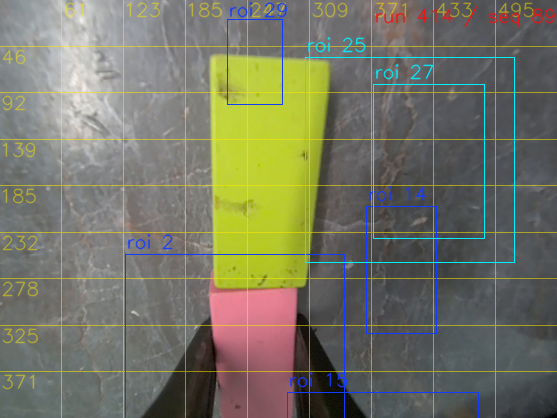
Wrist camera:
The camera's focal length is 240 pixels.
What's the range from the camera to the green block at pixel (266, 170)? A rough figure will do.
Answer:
about 0.06 meters
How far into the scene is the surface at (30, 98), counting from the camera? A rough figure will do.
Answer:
about 0.06 meters
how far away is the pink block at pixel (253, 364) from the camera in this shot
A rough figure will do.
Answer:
about 0.09 meters
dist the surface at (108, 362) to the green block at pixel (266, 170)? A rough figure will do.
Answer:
about 0.10 meters
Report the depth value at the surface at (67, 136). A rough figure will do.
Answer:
about 0.06 meters
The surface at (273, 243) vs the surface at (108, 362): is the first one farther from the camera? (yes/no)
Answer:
no
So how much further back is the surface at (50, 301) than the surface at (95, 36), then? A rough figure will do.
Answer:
about 0.02 meters
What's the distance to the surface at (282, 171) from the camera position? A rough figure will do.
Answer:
about 0.06 meters
